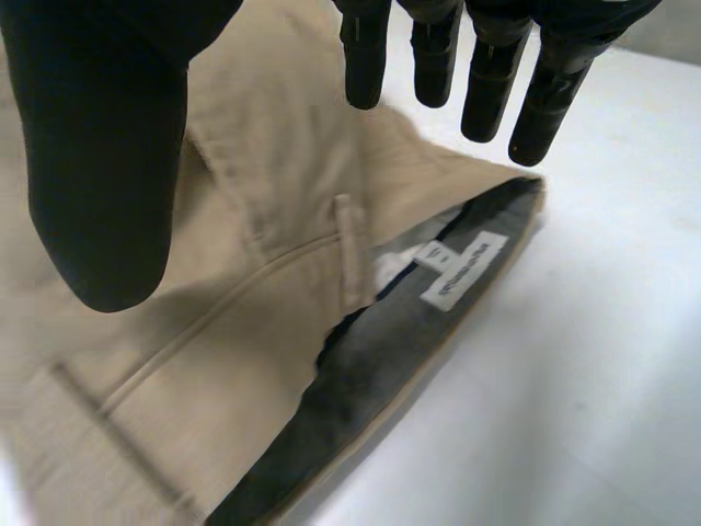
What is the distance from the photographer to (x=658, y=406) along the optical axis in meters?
0.186

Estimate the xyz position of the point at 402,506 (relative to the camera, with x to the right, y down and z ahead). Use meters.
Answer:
(0.021, 0.092, 0.159)

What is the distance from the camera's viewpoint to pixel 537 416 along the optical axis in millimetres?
184

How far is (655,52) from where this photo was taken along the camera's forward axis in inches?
20.89

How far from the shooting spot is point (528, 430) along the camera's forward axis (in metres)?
0.180

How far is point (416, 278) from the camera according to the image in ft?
0.779

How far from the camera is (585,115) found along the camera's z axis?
400 millimetres

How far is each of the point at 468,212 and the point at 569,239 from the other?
0.064 m

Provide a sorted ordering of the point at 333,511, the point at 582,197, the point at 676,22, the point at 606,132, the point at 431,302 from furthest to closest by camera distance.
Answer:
the point at 676,22 > the point at 606,132 > the point at 582,197 > the point at 431,302 > the point at 333,511

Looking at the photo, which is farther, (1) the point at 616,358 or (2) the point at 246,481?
(1) the point at 616,358

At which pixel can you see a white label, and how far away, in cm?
(460,269), 24.1 cm

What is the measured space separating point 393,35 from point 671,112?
359mm

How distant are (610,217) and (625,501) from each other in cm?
18.7

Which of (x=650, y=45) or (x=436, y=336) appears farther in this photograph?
(x=650, y=45)

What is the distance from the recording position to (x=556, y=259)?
0.840 ft

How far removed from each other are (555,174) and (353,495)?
0.271m

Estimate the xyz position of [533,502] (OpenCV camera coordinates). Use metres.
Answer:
(0.070, 0.090, 0.159)

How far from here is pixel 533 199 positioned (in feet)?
0.895
